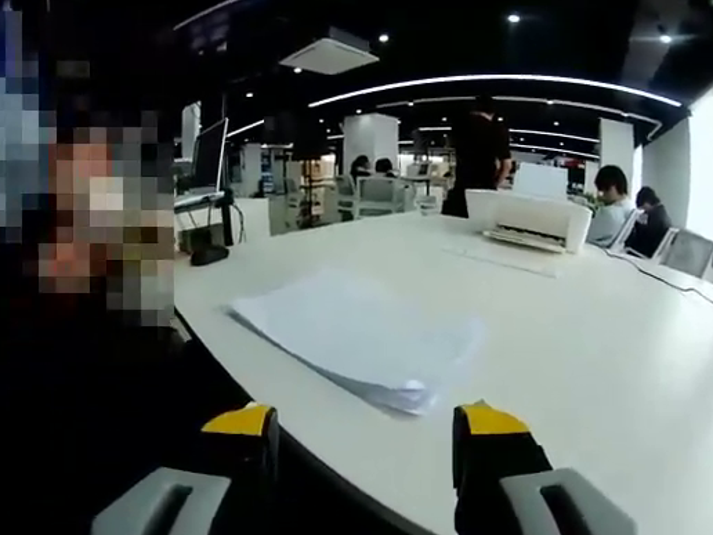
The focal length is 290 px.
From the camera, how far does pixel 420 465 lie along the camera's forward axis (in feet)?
0.522

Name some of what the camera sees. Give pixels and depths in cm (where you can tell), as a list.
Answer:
- white printer (527,223): 80.5 cm
- table (640,357)

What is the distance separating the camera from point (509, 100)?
4181mm

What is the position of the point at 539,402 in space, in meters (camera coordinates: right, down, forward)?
(0.161, 0.118, 0.199)

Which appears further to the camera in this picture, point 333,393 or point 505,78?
point 505,78

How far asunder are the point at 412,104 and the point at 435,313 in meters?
5.791

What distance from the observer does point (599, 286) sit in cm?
45.6

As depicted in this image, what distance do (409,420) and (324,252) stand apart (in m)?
0.513

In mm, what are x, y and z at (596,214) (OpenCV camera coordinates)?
(1574, -367, 1420)

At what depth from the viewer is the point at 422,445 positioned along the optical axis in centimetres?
17.6

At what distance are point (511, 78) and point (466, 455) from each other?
4552 mm

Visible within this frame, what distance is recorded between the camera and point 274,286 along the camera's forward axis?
466mm

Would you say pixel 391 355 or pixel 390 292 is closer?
pixel 391 355

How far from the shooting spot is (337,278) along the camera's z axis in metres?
0.502

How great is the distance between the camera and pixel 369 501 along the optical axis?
0.448 feet

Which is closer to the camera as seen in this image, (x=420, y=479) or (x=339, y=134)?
(x=420, y=479)

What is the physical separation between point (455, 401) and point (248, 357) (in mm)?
208

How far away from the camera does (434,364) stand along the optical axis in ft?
0.883
